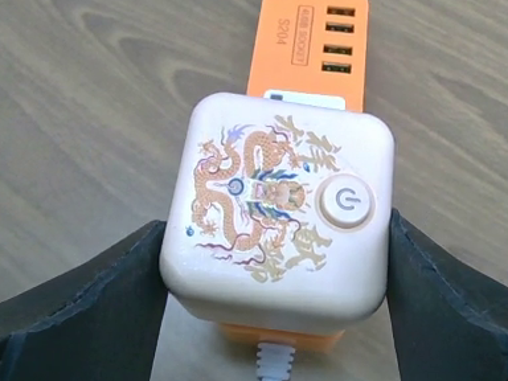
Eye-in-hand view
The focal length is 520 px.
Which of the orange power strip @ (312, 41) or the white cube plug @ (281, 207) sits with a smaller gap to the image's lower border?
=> The white cube plug.
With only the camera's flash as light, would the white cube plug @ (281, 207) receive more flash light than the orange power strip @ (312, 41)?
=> Yes.
